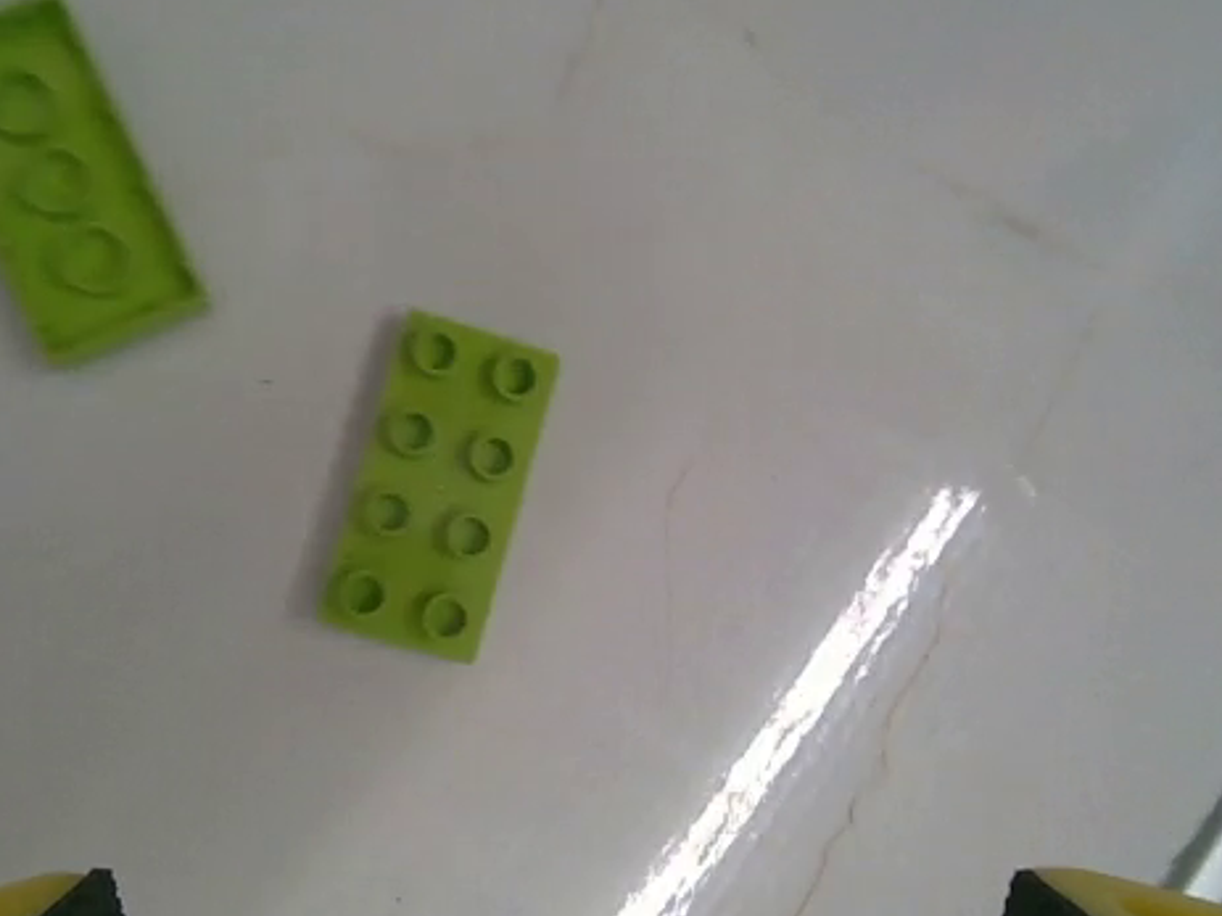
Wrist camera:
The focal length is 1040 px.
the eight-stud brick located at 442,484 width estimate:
0.03 meters.
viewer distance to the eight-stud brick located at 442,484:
0.20 meters.
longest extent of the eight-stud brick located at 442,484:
0.06 meters.
